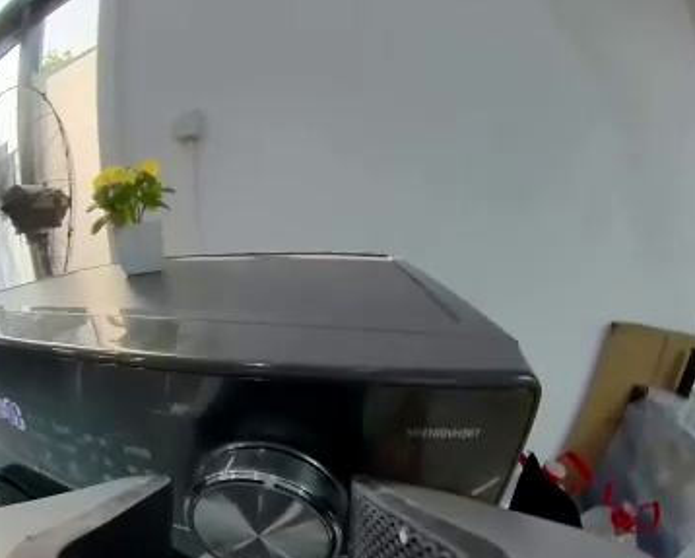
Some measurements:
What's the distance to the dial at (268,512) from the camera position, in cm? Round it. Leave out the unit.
8
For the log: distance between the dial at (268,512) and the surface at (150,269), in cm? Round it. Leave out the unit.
36
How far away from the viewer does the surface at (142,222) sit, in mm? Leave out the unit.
310
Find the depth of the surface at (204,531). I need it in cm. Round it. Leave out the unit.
8
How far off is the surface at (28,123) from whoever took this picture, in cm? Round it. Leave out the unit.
103
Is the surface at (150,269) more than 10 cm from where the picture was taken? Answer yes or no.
Yes
